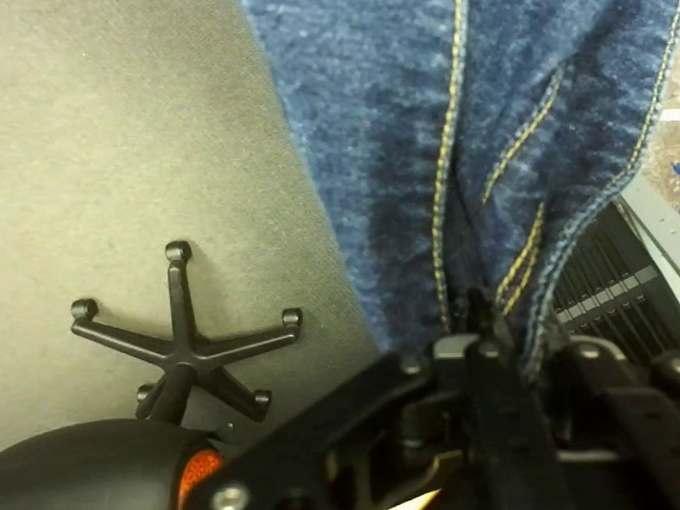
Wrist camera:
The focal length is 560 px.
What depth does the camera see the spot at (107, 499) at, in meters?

0.959

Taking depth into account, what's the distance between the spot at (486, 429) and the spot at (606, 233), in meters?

1.040

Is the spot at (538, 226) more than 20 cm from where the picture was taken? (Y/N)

N

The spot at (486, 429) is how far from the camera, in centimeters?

9.1

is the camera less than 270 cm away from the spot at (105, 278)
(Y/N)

Y

